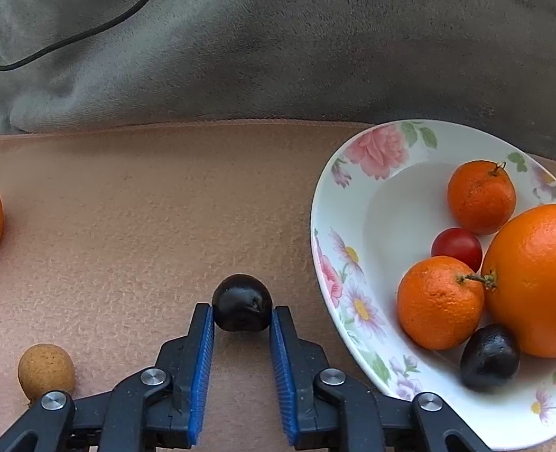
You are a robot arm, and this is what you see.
Q: How far away does the spot at pixel (11,39) sit from the point where this was shot? Give it in cm. Answer in JSON.
A: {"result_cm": 15.1}
Q: What depth does the camera see the spot at pixel (191,431) at? Give it in cm. Answer in JSON.
A: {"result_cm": 6.2}
Q: Of the two, the spot at pixel (325,431) and the spot at pixel (222,304), which one is farther back? Answer in JSON.
A: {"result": "spot at pixel (222,304)"}
